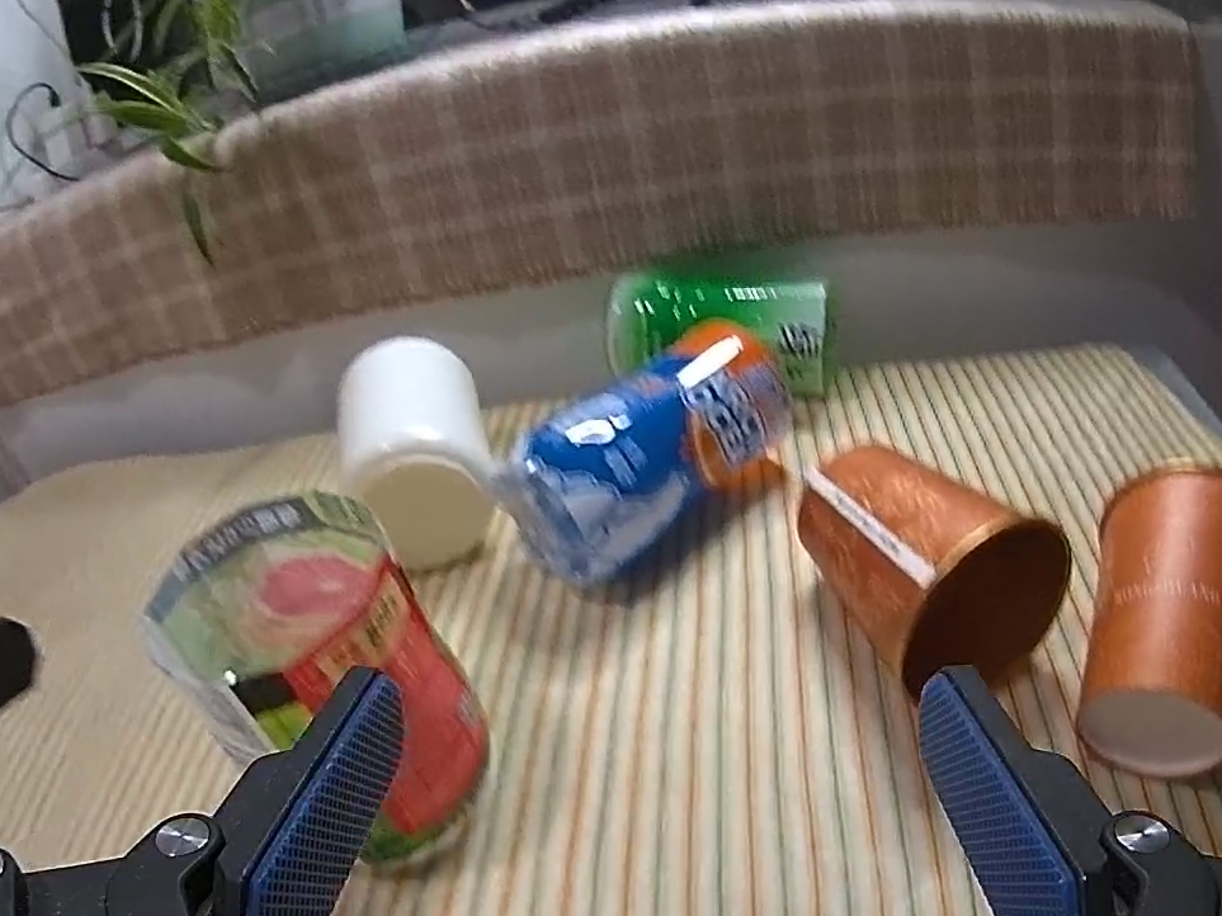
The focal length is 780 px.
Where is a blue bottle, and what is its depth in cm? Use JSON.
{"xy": [643, 464], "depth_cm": 29.4}
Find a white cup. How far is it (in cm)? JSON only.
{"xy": [414, 454], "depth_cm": 30.1}
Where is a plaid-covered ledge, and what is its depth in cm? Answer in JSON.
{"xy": [547, 166], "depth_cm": 39.3}
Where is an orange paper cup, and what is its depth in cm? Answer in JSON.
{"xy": [929, 561], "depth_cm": 21.2}
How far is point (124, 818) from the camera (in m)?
0.233
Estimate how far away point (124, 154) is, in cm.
60.5
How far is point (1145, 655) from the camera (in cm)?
18.3
